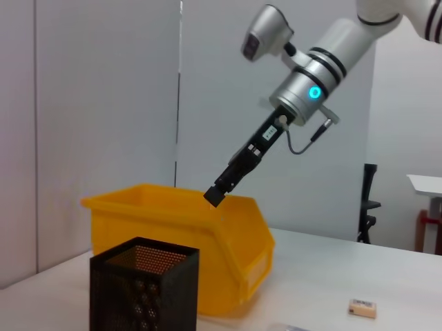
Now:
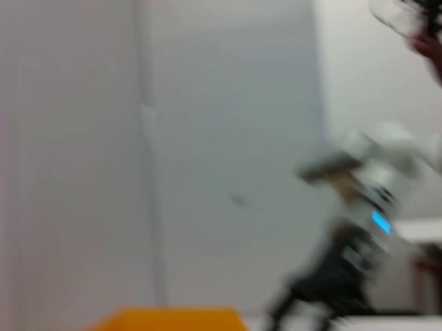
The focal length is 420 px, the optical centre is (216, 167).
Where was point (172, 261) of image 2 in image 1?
[173, 147]
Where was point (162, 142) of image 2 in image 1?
[182, 19]
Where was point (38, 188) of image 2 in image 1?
[45, 21]
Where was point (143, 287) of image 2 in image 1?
[141, 164]
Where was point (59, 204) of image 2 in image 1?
[65, 47]
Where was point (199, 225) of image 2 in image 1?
[207, 116]
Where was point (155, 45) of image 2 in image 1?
out of view
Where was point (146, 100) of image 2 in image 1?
out of view
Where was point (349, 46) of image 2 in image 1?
out of view
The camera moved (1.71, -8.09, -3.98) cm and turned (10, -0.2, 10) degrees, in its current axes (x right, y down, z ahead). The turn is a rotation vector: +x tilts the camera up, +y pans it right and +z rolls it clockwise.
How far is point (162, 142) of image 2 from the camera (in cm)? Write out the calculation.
Match in image 1: (182, 19)
Lens distortion: small
With the camera's turn undone = (182, 19) rotated by (-10, 0.2, -10) degrees = (167, 105)
Parallax in y = 105 - 142 = -37 px
Pixels from centre = 105 - 167 = -62 px
Depth = (focal length * move down - pixels from centre * move ahead) / parallax = (420 * (-8.09) - (-62) * (-3.98)) / (-37) = (-3397.8 - 246.76) / (-37) = -3644.56 / (-37) = 98.5 cm
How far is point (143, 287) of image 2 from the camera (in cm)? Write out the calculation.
Match in image 1: (141, 164)
Lens distortion: small
With the camera's turn undone = (141, 164) rotated by (-10, 0.2, -10) degrees = (148, 251)
Parallax in y = 251 - 287 = -36 px
Pixels from centre = 251 - 167 = 84 px
Depth = (focal length * move down - pixels from centre * move ahead) / parallax = (420 * (-8.09) - 84 * (-3.98)) / (-36) = (-3397.8 - (-334.32)) / (-36) = -3063.48 / (-36) = 85.1 cm
